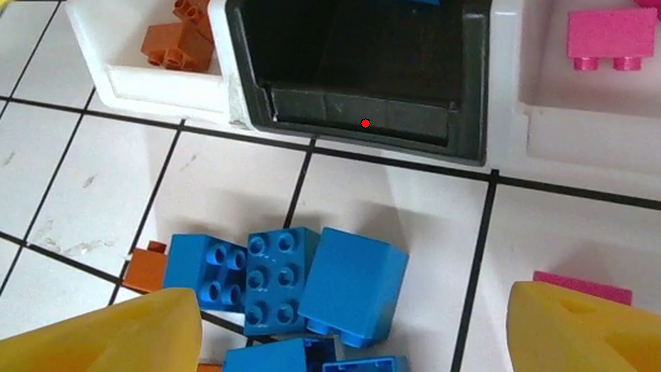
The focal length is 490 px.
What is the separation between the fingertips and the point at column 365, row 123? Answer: 13.7 centimeters
